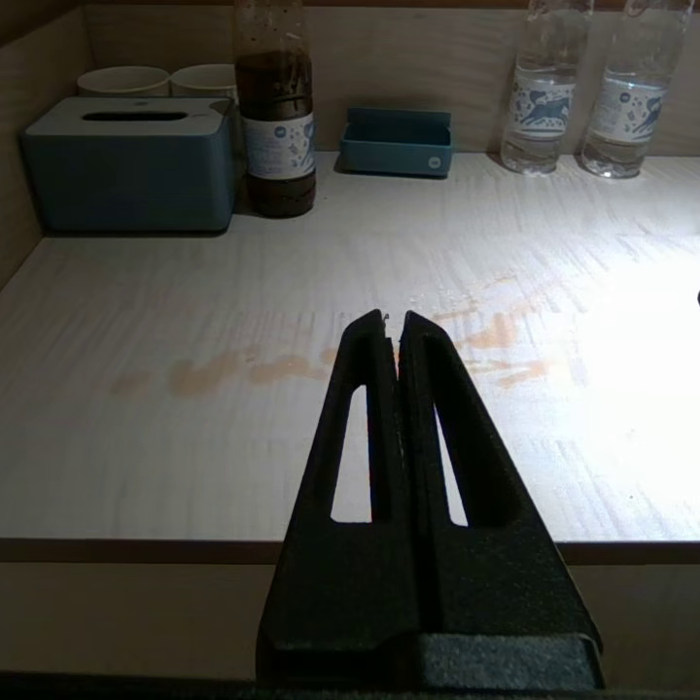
Is the white care label thinner than 0.1 meters in width?
yep
Vertically in the image, from the brown stain to the white care label: up or down?
up
